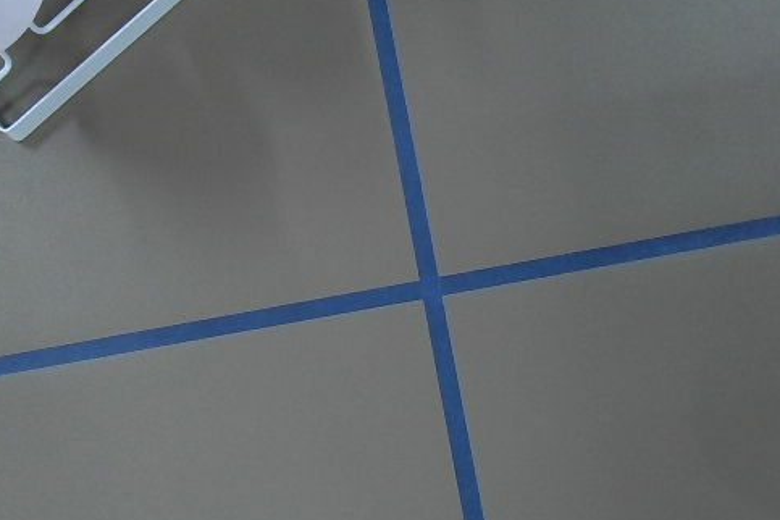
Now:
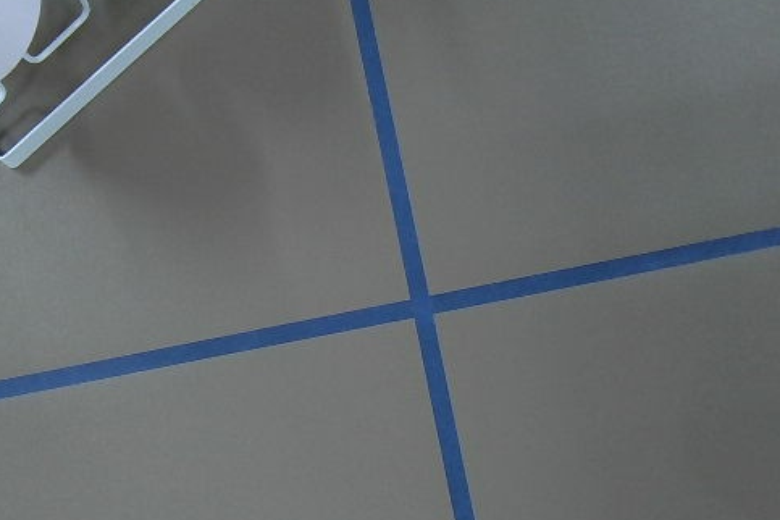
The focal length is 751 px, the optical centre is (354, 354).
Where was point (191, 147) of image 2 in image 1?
[199, 123]
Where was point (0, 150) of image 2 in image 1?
[5, 123]
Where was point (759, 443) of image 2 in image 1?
[769, 431]
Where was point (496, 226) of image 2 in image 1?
[508, 208]
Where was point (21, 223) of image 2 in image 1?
[26, 197]
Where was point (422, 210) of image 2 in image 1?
[433, 191]
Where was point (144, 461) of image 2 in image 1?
[148, 439]
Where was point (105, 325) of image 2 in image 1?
[110, 302]
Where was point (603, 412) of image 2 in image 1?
[612, 398]
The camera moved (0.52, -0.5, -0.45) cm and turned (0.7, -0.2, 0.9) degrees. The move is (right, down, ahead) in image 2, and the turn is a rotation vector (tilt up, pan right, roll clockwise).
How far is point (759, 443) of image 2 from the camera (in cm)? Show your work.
Match in image 1: (769, 431)
Lens distortion: small
With the camera's turn undone = (769, 431) rotated by (-0.7, 0.2, -0.9) degrees = (774, 434)
Disparity in x = 774 - 759 = 15 px
Pixels from centre = 774 - 354 = 420 px
Depth = (focal length * move right - pixels from centre * move ahead) / disparity = (751 * 0.52 - 420 * (-0.45)) / 15 = (390.52 - (-189)) / 15 = 579.52 / 15 = 38.6 cm
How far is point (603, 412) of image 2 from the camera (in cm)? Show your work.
Match in image 1: (612, 398)
Lens distortion: small
With the camera's turn undone = (612, 398) rotated by (-0.7, 0.2, -0.9) degrees = (616, 403)
Disparity in x = 616 - 603 = 13 px
Pixels from centre = 616 - 354 = 262 px
Depth = (focal length * move right - pixels from centre * move ahead) / disparity = (751 * 0.52 - 262 * (-0.45)) / 13 = (390.52 - (-117.9)) / 13 = 508.42 / 13 = 39.1 cm
